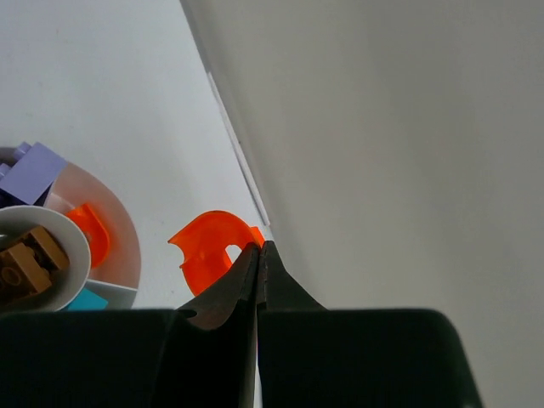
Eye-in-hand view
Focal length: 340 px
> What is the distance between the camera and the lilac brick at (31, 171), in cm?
18.4 cm.
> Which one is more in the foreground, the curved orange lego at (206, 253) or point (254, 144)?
The curved orange lego at (206, 253).
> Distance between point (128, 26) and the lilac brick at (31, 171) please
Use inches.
11.3 in.
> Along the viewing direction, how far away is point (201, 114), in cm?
44.7 cm.
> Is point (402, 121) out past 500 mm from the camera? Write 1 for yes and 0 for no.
0
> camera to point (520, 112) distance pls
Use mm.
296 mm.
